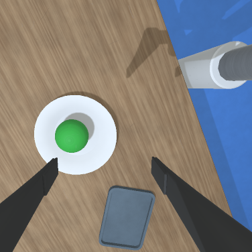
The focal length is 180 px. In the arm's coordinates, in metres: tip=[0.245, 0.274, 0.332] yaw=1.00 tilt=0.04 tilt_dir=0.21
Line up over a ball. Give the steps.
Ball: at (72, 136)
Spot straight below the gripper: (100, 115)
Gap right in the image ~ -0.053 m
Gap up in the image ~ -0.028 m
Image right, in the arm's axes = (cos(yaw), sin(yaw)) = (cos(1.00), sin(1.00)) = (0.540, 0.841)
Image up, in the arm's axes = (-sin(yaw), cos(yaw)) = (-0.841, 0.540)
Move = gap right * image right + gap up * image up = -0.053 * (0.540, 0.841) + (-0.028) * (-0.841, 0.540) = (-0.005, -0.060) m
New position = tip + move = (0.245, 0.274) + (-0.005, -0.060) = (0.240, 0.214) m
Distance to move = sqrt((-0.005)**2 + (-0.060)**2) = 0.060 m
Lined up before the move (within 0.02 m)? 0.060 >= 0.02, so no
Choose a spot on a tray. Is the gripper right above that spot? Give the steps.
Tray: at (126, 218)
Spot straight below the gripper: (100, 115)
Gap right in the image ~ 0.059 m
Gap up in the image ~ -0.256 m
Image right, in the arm's axes = (cos(yaw), sin(yaw)) = (cos(1.00), sin(1.00)) = (0.540, 0.841)
Image up, in the arm's axes = (-sin(yaw), cos(yaw)) = (-0.841, 0.540)
Move = gap right * image right + gap up * image up = 0.059 * (0.540, 0.841) + (-0.256) * (-0.841, 0.540) = (0.247, -0.089) m
New position = tip + move = (0.245, 0.274) + (0.247, -0.089) = (0.492, 0.185) m
Distance to move = sqrt(0.247**2 + (-0.089)**2) = 0.263 m
Lined up (within 0.02 m)? 0.263 >= 0.02, so no
